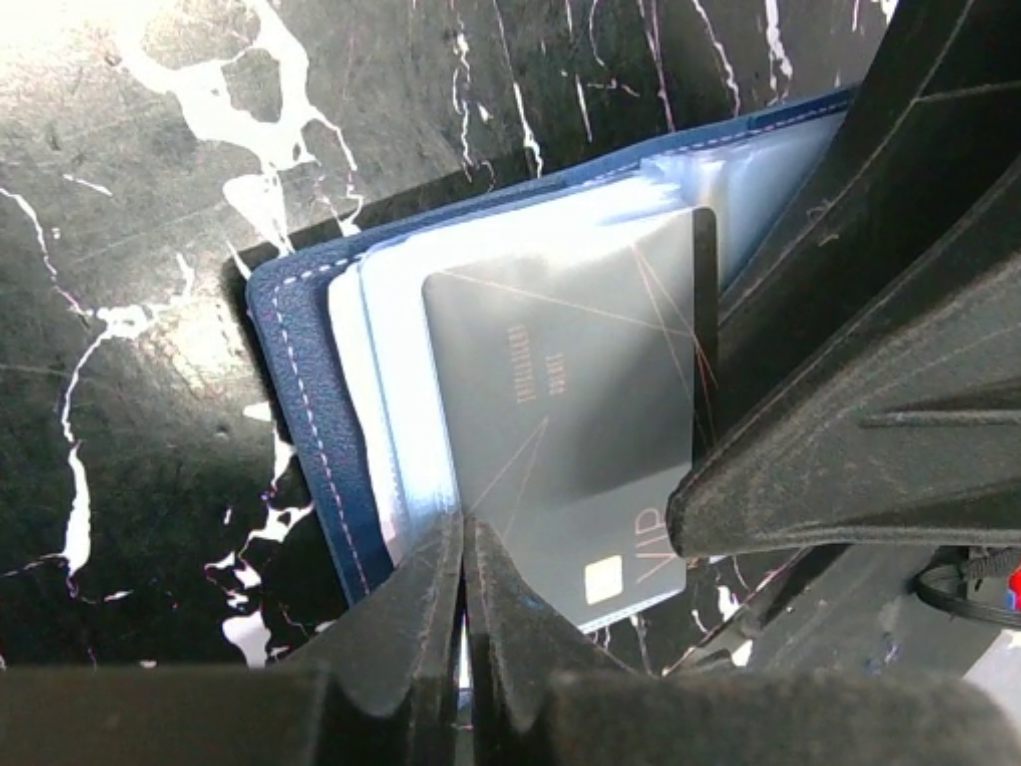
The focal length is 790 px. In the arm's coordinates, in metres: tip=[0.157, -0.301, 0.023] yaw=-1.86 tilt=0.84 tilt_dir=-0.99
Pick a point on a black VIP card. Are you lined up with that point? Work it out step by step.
Black VIP card: at (568, 353)
Where the gripper would land if lowered vertically: (429, 520)
Gap right in the picture ≈ 0.017 m
Gap up in the picture ≈ 0.035 m
Picture right, in the arm's axes = (cos(yaw), sin(yaw)) = (cos(-1.86), sin(-1.86)) = (-0.285, -0.958)
Picture up, in the arm's axes = (-sin(yaw), cos(yaw)) = (0.958, -0.285)
Move = gap right × picture right + gap up × picture up = 0.017 × (-0.285, -0.958) + 0.035 × (0.958, -0.285) = (0.029, -0.026) m
Target = tip + move = (0.157, -0.301) + (0.029, -0.026) = (0.186, -0.327) m
Distance to move = √(0.029² + (-0.026)²) = 0.039 m
Lined up (within 0.02 m)? 0.039 ≥ 0.02, so no
